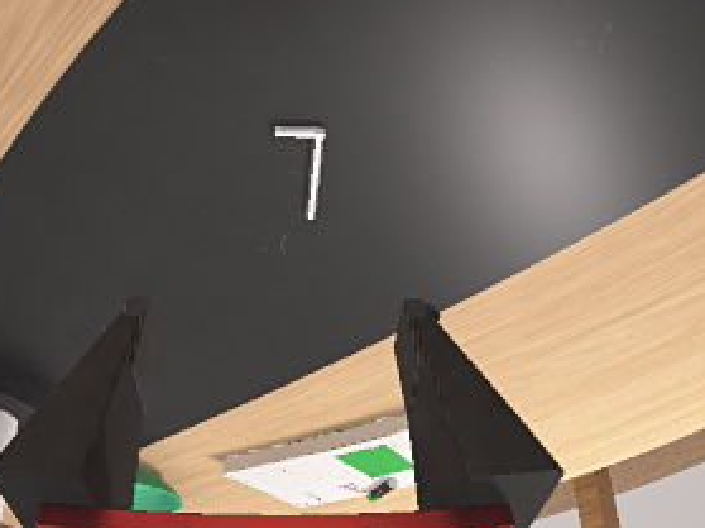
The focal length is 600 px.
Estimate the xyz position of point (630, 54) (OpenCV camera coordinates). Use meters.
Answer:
(0.104, -0.077, 0.195)

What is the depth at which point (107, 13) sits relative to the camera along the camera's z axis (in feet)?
0.551

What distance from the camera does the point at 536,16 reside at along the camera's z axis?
0.183 metres

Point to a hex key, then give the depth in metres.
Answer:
(314, 160), 0.222 metres

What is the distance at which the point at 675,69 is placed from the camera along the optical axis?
7.88 inches

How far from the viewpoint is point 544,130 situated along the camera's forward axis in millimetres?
222

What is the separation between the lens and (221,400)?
385 mm

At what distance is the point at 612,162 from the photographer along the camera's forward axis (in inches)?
9.38

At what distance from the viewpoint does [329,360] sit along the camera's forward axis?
1.147ft

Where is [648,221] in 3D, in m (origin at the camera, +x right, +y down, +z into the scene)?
(0.147, -0.021, 0.270)

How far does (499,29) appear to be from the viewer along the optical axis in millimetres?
186

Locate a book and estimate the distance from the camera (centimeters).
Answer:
(329,463), 45.3 centimeters
